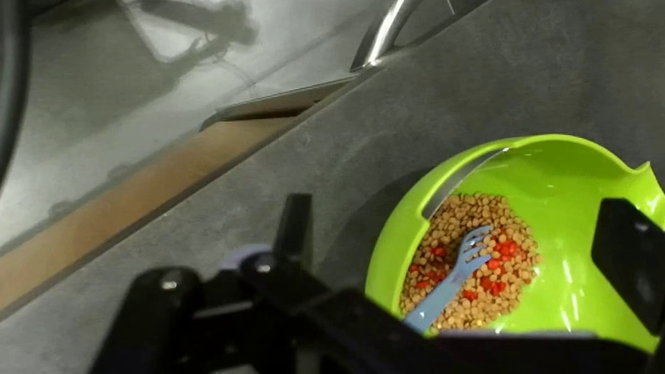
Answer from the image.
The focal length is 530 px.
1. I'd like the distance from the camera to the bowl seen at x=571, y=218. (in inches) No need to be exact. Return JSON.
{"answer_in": 13}
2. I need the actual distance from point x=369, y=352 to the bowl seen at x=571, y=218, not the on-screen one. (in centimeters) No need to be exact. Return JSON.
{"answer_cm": 30}
